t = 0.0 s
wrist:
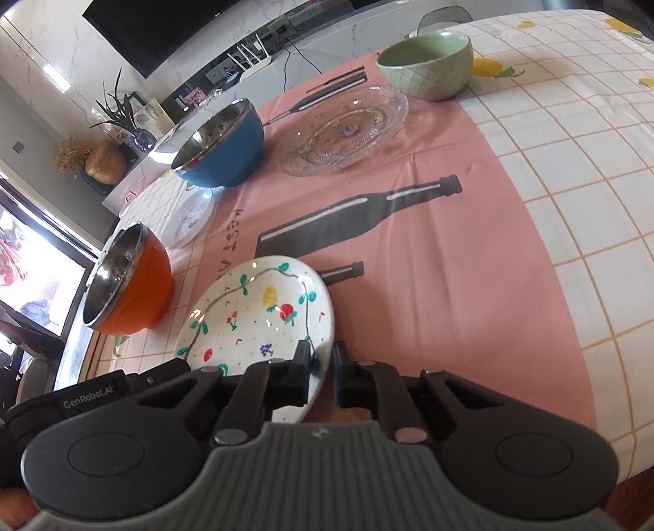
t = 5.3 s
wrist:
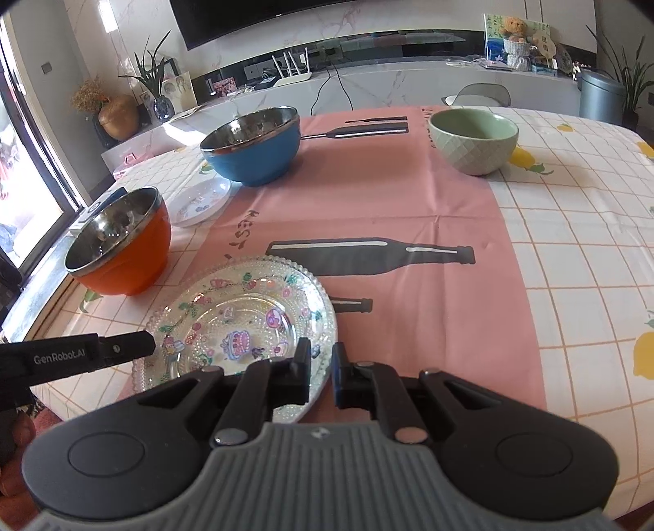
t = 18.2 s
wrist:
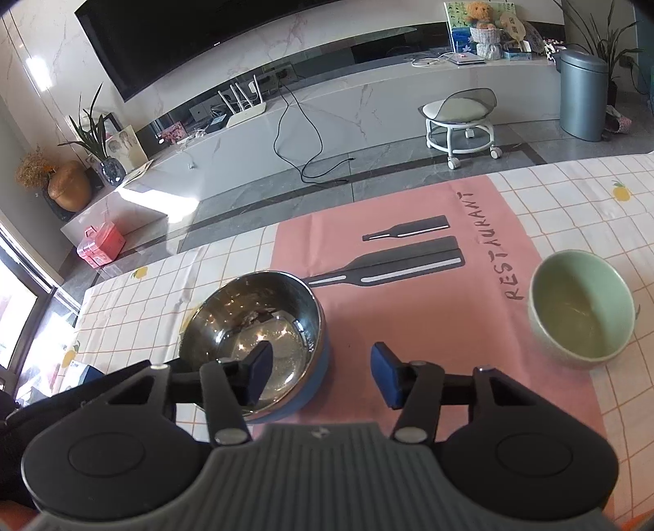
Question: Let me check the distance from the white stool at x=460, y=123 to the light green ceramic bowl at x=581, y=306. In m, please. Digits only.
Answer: 0.918

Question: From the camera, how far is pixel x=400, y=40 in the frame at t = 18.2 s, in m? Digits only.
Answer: 1.058

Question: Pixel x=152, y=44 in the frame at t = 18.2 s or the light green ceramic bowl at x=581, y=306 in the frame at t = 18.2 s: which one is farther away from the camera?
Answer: pixel x=152, y=44 in the frame at t = 18.2 s

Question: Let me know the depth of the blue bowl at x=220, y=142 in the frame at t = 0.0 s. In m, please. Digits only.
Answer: 0.287

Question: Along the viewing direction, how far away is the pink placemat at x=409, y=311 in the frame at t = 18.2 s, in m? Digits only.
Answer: 0.258

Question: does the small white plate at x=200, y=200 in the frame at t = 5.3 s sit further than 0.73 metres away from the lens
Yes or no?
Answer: no

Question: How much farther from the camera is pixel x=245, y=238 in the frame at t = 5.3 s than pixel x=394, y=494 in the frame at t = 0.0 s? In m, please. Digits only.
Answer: 0.241

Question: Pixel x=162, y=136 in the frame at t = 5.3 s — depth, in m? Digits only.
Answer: 1.608

